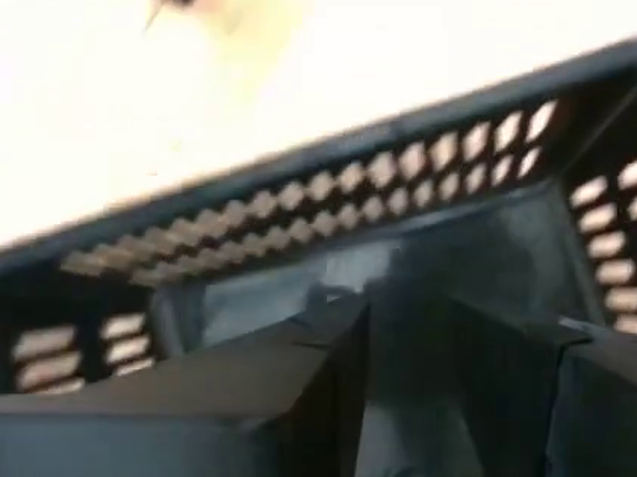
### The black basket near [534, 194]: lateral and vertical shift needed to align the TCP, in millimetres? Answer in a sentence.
Go 50 millimeters to the right and 12 millimeters up.

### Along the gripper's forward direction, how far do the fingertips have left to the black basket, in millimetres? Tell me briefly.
Approximately 62 millimeters.

